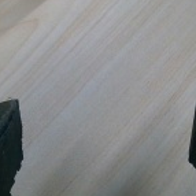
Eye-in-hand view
Depth of point column 163, row 144 from the viewer (cm)? No need to be exact. Answer in JSON.
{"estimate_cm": 14}

Depth of point column 163, row 3 from the viewer (cm)? No need to be exact. Answer in JSON.
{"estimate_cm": 18}

Depth of point column 66, row 36 from the viewer (cm)? No need to be exact. Answer in JSON.
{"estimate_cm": 16}

Depth of point column 151, row 183 from the viewer (cm)? No need to be exact. Answer in JSON.
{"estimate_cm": 13}

Depth of point column 147, row 187 from the viewer (cm)? No need to be exact. Answer in JSON.
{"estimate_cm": 13}

Depth of point column 25, row 17 from the viewer (cm)? No need to be exact. Answer in JSON.
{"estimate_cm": 17}

